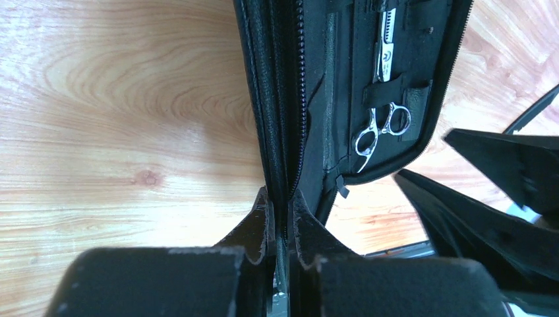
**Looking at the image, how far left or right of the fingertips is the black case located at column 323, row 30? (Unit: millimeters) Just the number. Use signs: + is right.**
22

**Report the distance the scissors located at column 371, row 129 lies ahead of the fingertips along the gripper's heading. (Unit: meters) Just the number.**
0.078

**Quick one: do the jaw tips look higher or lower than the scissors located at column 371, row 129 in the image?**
lower

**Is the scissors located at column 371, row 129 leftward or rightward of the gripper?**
right

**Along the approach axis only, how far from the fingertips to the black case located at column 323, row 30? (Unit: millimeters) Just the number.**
71

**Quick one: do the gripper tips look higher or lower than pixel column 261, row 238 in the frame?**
higher

